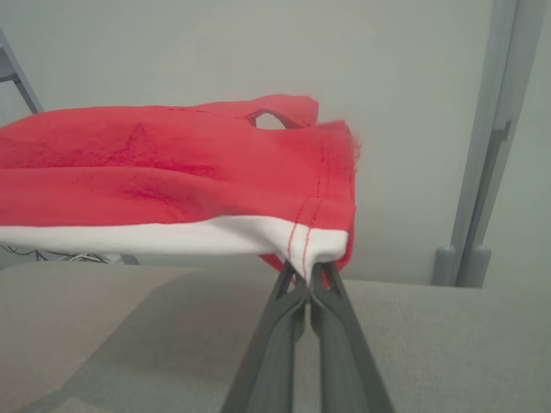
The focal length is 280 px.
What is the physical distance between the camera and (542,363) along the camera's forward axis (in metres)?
0.217

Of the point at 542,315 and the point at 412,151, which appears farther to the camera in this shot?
the point at 412,151

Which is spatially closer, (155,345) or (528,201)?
(155,345)

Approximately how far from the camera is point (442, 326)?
0.892 feet

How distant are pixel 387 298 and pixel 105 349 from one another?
0.338 meters

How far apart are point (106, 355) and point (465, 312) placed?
1.335ft

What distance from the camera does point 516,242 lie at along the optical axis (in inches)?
20.58

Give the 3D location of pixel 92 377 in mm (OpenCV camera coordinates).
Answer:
(-196, 182, 302)

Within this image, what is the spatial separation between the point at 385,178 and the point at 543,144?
0.267 metres

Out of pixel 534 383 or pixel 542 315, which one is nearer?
pixel 534 383

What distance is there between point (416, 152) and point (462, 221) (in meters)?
0.180

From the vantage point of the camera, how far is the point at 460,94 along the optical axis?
0.451 metres

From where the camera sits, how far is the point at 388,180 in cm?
56.3

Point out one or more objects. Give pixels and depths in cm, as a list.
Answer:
- grey metal post (477, 201): 51.5 cm

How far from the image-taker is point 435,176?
1.727ft

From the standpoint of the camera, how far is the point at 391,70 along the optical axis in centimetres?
47.3

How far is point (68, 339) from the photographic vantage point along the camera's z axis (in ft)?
1.181

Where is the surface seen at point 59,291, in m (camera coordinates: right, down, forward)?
(-0.344, 0.137, 0.468)
